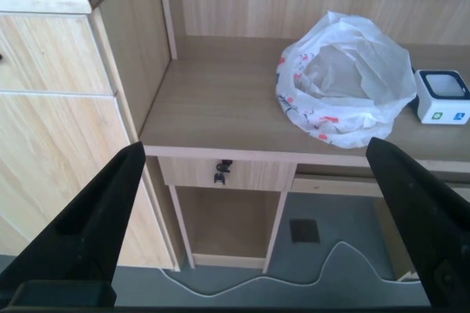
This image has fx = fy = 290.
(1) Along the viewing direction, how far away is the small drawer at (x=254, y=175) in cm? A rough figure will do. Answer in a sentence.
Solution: The estimated depth of the small drawer at (x=254, y=175) from the camera is 62 cm.
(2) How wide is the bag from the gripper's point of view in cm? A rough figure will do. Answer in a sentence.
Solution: The bag is approximately 26 cm in width.
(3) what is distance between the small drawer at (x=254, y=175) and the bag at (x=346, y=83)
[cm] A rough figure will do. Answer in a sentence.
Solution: Between the small drawer at (x=254, y=175) and the bag at (x=346, y=83), the distance is 32 cm.
